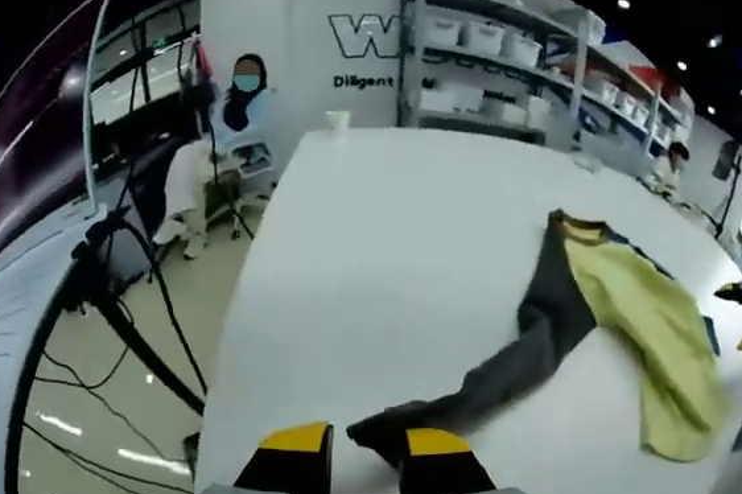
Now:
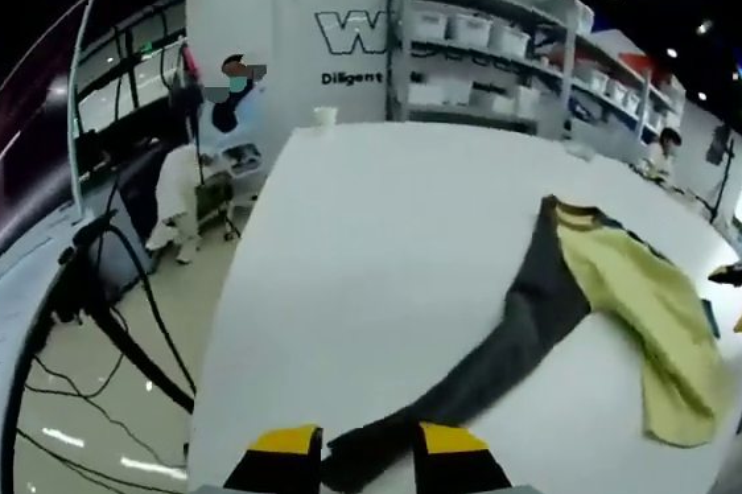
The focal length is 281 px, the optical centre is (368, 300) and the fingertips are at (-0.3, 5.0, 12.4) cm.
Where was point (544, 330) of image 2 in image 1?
[552, 344]
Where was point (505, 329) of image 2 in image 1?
[514, 341]
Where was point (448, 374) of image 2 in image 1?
[462, 383]
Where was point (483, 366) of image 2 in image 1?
[493, 376]
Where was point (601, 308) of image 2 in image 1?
[606, 323]
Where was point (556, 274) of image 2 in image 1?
[564, 288]
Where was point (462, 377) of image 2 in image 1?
[473, 386]
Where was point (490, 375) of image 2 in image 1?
[499, 385]
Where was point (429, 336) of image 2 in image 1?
[441, 345]
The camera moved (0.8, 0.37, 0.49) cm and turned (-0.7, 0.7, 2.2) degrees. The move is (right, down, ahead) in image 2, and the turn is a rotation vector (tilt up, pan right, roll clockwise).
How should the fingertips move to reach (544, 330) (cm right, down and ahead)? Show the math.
Same point in image 1: (552, 344)
Lens distortion: too large to triangulate
Depth ≈ 21.1 cm
Right of the camera ≈ 15.4 cm
Down from the camera ≈ 2.7 cm
Offset = (right, down, depth) - fingertips = (15.4, 2.7, 21.1) - (-0.3, 5.0, 12.4) = (15.7, -2.3, 8.7) cm
Would the fingertips close on that exact spot? no
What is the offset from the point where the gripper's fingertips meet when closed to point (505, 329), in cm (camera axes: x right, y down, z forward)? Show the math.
Same point in image 1: (514, 341)
Lens distortion: too large to triangulate
Depth ≈ 20.2 cm
Right of the camera ≈ 10.7 cm
Down from the camera ≈ 2.3 cm
Offset = (right, down, depth) - fingertips = (10.7, 2.3, 20.2) - (-0.3, 5.0, 12.4) = (11.0, -2.7, 7.8) cm
Would the fingertips close on that exact spot? no
